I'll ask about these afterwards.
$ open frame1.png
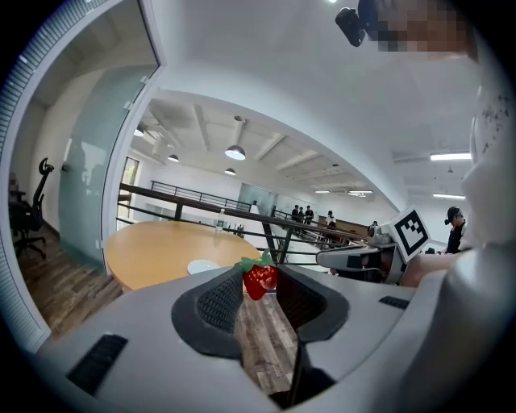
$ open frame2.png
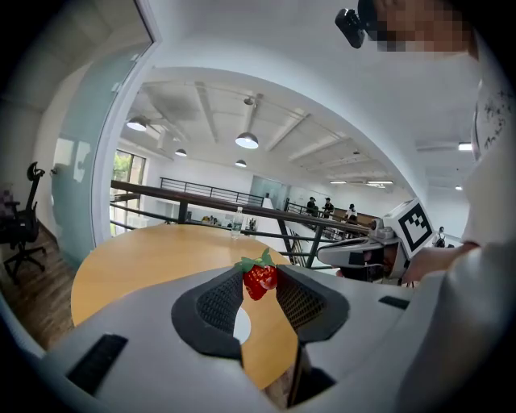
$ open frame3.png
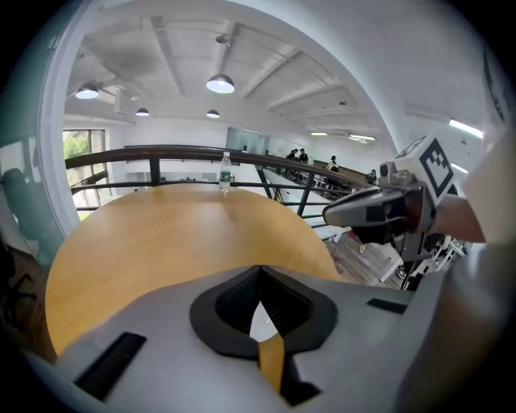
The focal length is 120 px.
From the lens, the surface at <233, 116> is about 4.75 m away.
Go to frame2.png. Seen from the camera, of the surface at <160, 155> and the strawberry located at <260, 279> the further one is the surface at <160, 155>.
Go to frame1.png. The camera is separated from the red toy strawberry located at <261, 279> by 0.10 m.
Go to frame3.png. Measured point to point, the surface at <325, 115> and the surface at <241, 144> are 4.05 m apart.
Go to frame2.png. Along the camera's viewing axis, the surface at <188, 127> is 4.07 m out.
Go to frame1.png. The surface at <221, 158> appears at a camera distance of 6.00 m.
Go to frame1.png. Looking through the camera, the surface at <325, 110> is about 1.43 m away.
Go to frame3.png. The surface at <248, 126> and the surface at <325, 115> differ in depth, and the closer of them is the surface at <325, 115>.
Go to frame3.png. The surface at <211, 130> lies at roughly 4.73 m from the camera.
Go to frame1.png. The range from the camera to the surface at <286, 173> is 6.74 m.
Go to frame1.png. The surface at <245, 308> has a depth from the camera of 1.10 m.
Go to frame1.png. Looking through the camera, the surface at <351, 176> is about 4.61 m away.
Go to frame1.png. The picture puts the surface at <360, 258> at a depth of 0.14 m.
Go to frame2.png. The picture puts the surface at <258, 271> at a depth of 0.11 m.
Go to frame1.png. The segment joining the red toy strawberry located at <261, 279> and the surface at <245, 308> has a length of 1.46 m.
